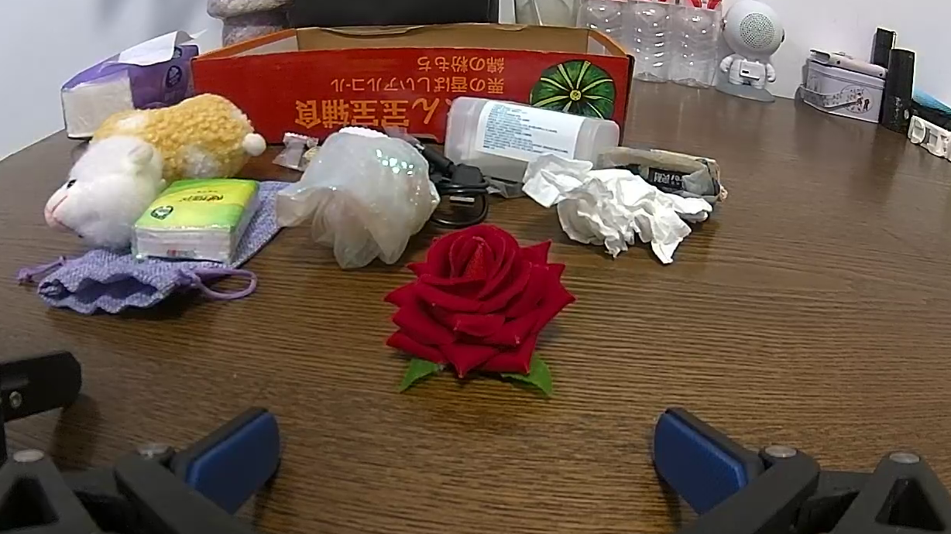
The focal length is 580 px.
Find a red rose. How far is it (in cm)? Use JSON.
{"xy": [477, 303], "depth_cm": 17.4}
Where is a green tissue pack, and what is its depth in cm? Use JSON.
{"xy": [197, 220], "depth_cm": 23.1}
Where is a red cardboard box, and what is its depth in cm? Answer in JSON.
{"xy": [314, 83], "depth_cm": 38.3}
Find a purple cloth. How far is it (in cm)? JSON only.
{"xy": [103, 278], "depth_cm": 20.0}
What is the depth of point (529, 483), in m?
0.14
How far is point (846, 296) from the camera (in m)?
0.23
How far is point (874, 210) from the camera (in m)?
0.33
